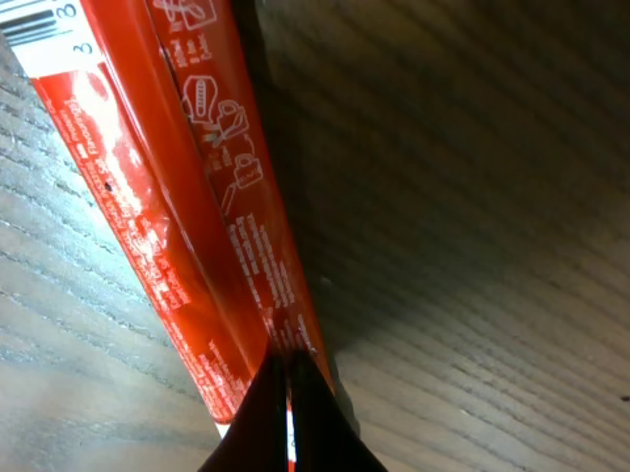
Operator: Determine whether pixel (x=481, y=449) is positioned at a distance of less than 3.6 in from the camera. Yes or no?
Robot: no
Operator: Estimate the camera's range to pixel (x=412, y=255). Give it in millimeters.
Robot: 86 mm
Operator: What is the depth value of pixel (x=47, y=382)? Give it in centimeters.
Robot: 10.2 cm
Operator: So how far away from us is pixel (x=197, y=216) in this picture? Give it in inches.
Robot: 2.6 in
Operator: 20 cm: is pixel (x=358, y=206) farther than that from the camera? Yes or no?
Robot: no
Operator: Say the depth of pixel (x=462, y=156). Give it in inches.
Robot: 3.0 in
